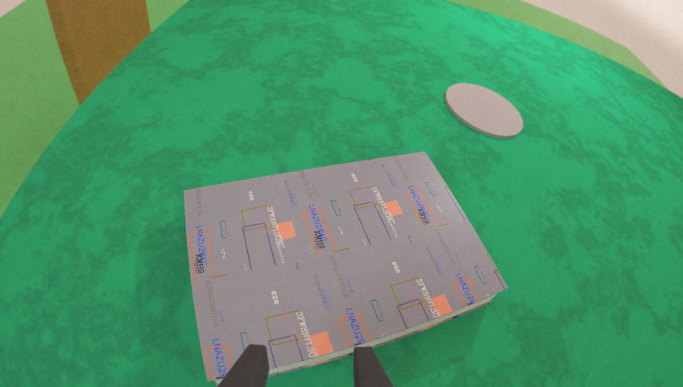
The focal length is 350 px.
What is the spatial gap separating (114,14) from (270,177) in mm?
1333

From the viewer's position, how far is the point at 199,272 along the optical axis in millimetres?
188

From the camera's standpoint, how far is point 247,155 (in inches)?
11.29

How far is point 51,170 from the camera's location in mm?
246

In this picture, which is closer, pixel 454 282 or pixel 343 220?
pixel 454 282

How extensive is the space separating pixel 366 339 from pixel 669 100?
108.3 cm

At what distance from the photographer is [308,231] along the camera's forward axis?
0.217 metres

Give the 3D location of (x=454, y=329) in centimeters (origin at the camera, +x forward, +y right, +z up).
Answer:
(21.0, 7.5, -9.0)

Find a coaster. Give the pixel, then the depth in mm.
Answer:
(484, 110), 375 mm

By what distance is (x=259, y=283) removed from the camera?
19.0 cm

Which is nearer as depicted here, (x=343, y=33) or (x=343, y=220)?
(x=343, y=220)

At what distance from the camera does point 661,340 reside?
206mm

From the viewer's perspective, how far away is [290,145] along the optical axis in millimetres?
300

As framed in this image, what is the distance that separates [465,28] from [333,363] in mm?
600

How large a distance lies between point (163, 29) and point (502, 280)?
532 mm

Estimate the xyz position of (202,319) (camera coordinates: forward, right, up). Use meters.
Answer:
(0.170, -0.076, -0.069)

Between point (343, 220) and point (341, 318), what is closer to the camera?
point (341, 318)

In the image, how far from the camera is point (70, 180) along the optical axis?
24.3 centimetres

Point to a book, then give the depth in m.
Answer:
[330,261], 0.205 m
